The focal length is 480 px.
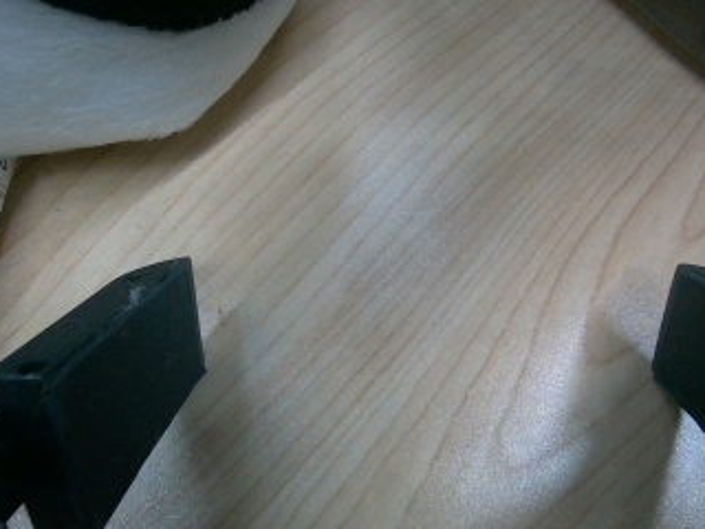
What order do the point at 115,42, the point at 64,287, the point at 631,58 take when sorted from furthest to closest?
the point at 631,58 > the point at 64,287 > the point at 115,42

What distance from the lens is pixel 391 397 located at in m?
0.094

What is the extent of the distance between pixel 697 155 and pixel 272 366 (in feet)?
0.375

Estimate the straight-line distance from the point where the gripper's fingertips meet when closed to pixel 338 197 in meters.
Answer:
0.031

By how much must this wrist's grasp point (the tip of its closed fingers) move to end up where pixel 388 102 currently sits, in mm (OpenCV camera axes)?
(-7, -50, 13)

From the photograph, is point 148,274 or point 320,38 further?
point 320,38

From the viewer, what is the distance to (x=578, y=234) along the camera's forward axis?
10.7 centimetres

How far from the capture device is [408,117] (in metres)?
0.123

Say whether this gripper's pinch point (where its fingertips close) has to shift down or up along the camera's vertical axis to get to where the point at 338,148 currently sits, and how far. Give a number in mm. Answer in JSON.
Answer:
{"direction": "up", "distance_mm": 37}

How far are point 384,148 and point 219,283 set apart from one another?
51mm

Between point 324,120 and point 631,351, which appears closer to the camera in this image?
point 631,351

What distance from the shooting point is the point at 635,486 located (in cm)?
8.4

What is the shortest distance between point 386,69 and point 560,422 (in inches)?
3.88

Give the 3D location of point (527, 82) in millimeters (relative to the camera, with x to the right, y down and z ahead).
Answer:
(48, -49, 127)

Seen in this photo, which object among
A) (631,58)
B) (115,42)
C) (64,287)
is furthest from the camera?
(631,58)

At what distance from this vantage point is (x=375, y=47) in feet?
0.442

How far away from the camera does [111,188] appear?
0.119m

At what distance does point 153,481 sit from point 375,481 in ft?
0.135

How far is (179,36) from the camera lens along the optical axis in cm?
8.2

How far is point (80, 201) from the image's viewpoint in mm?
117

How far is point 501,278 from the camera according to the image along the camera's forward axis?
10.3 cm

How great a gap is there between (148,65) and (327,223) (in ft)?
0.154

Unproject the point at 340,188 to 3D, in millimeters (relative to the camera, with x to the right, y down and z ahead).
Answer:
(-3, -18, 115)

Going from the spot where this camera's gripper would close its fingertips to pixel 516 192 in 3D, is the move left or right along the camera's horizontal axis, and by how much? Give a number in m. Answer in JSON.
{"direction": "right", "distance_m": 0.022}

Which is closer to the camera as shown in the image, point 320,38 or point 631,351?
point 631,351

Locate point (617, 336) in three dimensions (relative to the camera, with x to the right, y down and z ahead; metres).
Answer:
(0.055, 0.015, 0.096)

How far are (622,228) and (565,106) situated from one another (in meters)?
0.037
